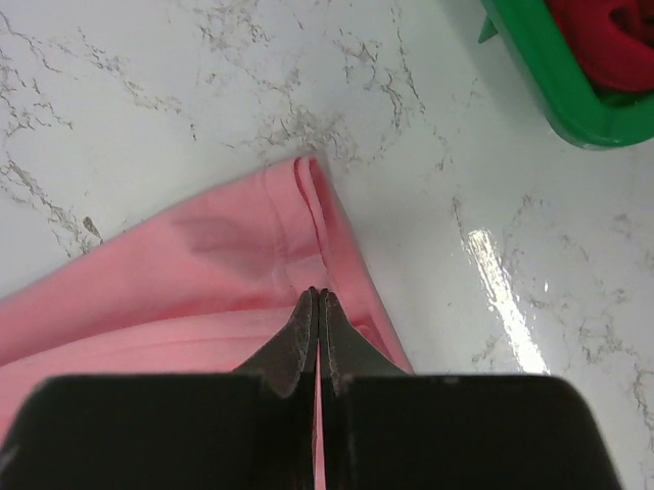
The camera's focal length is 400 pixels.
What's the range from the camera to the bin at (547, 78)? Tell me briefly.
The distance between the lens and the bin at (547, 78) is 12.1 centimeters.
What's the range from the camera to pixel (356, 134)? Tell me briefly.
The distance between the lens and pixel (356, 134) is 19.8 centimeters.
What's the range from the camera to pixel (130, 455)? Tell me briefly.
The distance between the lens and pixel (130, 455) is 3.0 centimeters.
What's the range from the camera to pixel (541, 120)? Tell me briefly.
The distance between the lens and pixel (541, 120) is 17.6 centimeters.
What's the range from the camera to pixel (263, 57)? Tell me briefly.
The distance between the lens and pixel (263, 57) is 20.5 centimeters.
What's the range from the camera to pixel (128, 334)? Tell me briefly.
The distance between the lens and pixel (128, 334) is 24.4 centimeters.
How much distance separates the camera from pixel (585, 239)? Tell me briefly.
Seen from the camera, pixel (585, 239) lies at a depth of 17.8 centimeters.
